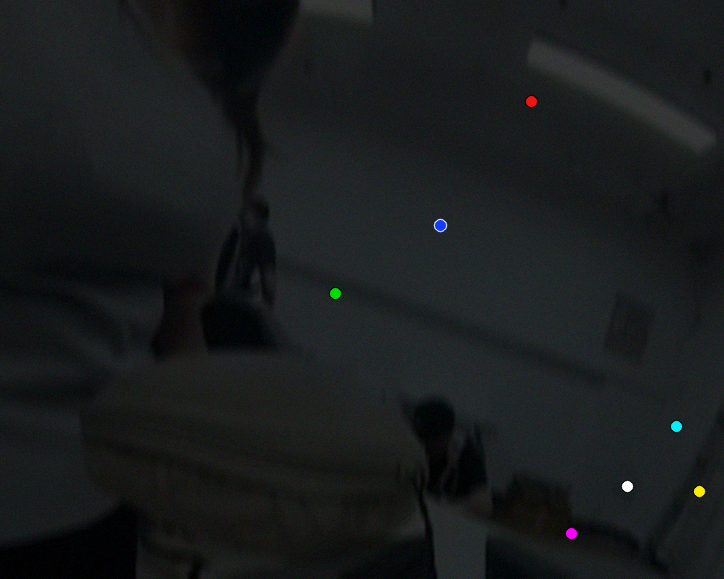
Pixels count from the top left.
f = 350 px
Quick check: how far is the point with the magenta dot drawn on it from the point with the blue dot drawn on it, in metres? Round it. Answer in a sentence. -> The 3D distance between the point with the magenta dot drawn on it and the point with the blue dot drawn on it comes to 3.1 m.
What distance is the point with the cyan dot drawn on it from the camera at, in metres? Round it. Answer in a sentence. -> The point with the cyan dot drawn on it appears at a camera distance of 2.1 m.
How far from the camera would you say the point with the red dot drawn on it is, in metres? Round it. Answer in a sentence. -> Relative to the camera, the point with the red dot drawn on it sits at a depth of 2.6 m.
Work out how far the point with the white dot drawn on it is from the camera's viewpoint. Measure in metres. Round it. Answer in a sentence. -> From the viewpoint of this photo, the point with the white dot drawn on it is 2.3 m away.
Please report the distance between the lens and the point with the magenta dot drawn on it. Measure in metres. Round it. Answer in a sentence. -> The camera sees the point with the magenta dot drawn on it at a depth of 2.2 m.
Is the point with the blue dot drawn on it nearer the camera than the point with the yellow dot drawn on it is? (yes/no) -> no
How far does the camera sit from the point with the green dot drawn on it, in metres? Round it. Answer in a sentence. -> The camera is separated from the point with the green dot drawn on it by 3.2 m.
